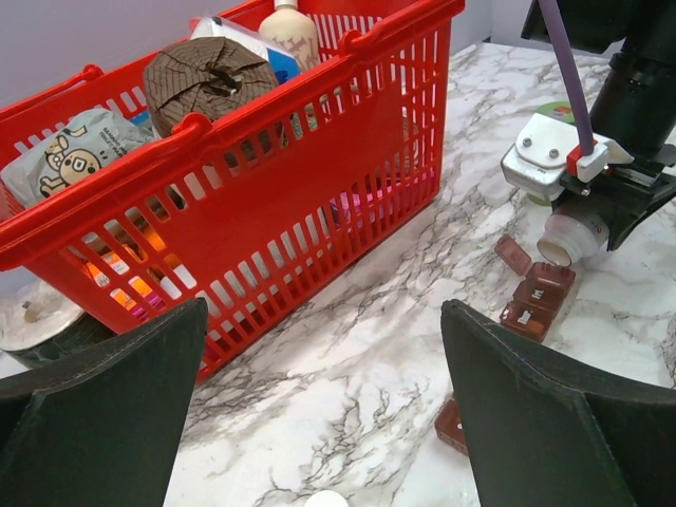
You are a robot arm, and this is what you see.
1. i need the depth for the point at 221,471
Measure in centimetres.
approx. 35.3 cm
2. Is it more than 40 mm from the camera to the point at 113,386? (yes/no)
yes
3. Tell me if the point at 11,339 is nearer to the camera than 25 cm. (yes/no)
no
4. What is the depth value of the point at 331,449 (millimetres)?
approx. 344 mm
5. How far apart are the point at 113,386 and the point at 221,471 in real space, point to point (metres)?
approx. 0.310 m
